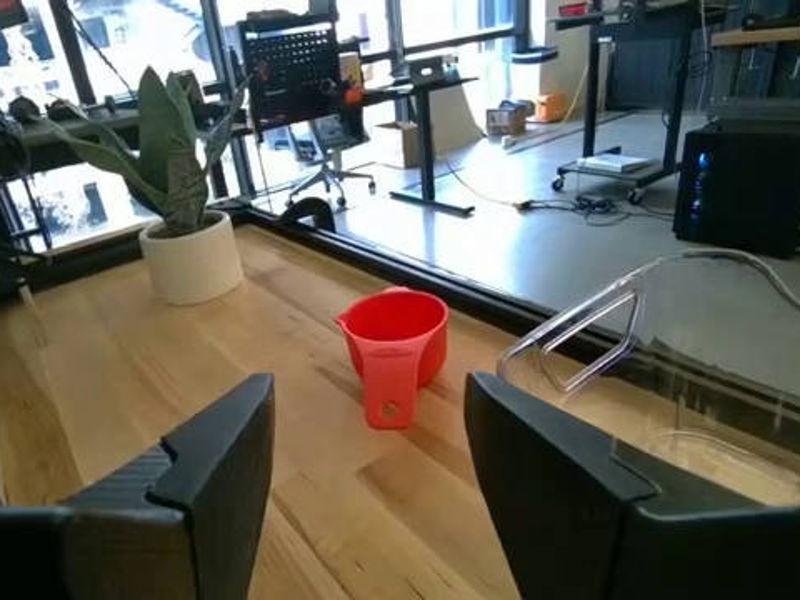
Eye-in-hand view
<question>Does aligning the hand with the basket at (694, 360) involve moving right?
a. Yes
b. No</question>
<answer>a</answer>
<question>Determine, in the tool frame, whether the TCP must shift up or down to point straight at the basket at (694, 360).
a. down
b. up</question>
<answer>a</answer>
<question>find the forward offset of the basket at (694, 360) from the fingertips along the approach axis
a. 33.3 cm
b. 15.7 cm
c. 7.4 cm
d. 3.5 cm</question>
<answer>b</answer>
